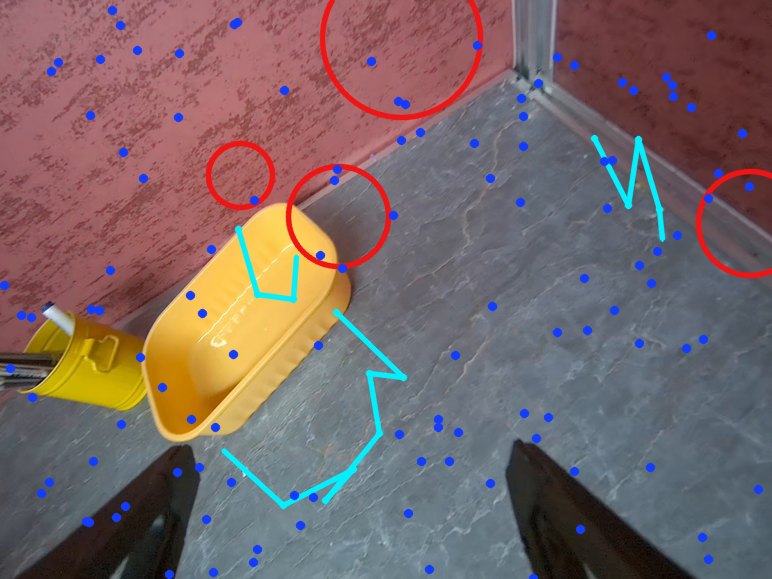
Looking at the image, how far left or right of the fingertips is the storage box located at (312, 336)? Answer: 4.0 cm to the left
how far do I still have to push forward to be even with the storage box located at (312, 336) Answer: 21.9 cm
